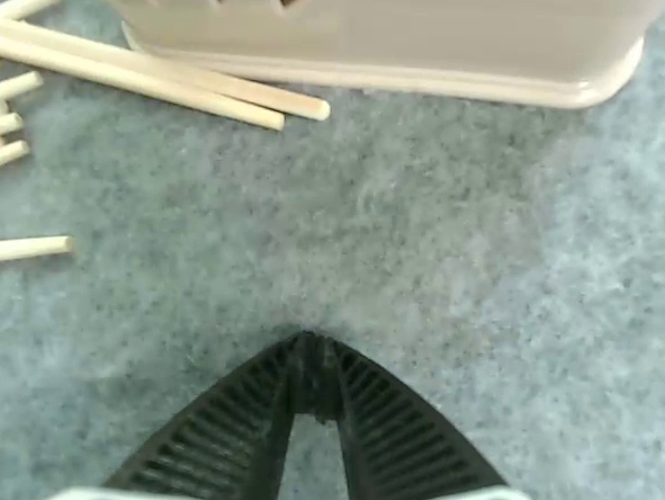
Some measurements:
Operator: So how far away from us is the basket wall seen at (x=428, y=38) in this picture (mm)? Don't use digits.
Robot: One hundred twenty-two millimetres
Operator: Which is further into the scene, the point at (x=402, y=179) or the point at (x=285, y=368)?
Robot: The point at (x=402, y=179)
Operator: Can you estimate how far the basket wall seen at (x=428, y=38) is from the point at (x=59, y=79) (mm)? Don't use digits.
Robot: One hundred seven millimetres
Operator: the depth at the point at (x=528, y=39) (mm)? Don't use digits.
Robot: One hundred fifteen millimetres
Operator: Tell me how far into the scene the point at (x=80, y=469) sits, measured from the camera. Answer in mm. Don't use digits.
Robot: One hundred thirty-three millimetres
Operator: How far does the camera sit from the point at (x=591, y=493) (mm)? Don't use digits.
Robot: One hundred sixteen millimetres
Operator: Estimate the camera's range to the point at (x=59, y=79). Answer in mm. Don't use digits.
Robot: One hundred fifty-one millimetres
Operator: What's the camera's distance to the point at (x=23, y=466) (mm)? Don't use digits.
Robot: One hundred thirty-five millimetres
